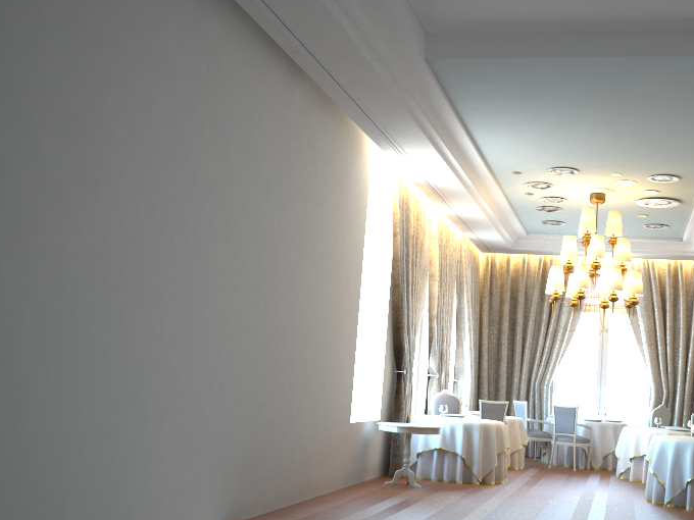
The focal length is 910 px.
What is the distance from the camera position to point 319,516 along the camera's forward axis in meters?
8.46

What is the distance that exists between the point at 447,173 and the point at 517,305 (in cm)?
697

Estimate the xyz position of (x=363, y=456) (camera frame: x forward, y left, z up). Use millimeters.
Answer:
(11518, -217, -2502)

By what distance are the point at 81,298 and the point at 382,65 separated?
381 centimetres

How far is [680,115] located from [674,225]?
6364 mm

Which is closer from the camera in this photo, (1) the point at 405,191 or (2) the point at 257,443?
(2) the point at 257,443

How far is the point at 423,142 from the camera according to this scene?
34.2 ft

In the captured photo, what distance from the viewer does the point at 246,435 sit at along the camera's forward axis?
7.97 metres

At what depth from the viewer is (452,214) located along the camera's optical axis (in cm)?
1469

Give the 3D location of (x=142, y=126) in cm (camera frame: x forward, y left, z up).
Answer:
(615, 136, 89)

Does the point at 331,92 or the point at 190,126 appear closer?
the point at 190,126

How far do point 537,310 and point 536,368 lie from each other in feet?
3.95

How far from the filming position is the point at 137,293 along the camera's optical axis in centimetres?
616

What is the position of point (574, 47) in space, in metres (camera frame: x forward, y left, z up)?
(8.10, -2.06, 1.93)

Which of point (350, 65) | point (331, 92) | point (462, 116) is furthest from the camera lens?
point (462, 116)

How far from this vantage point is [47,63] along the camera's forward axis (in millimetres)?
5172

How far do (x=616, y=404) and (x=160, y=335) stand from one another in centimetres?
1964

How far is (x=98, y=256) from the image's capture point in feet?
18.7

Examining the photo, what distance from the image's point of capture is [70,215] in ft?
17.8

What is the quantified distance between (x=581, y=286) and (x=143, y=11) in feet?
26.5

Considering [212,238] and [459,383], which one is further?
[459,383]

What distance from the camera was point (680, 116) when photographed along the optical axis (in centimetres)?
946

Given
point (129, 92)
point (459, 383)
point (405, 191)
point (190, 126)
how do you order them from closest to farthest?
point (129, 92)
point (190, 126)
point (405, 191)
point (459, 383)
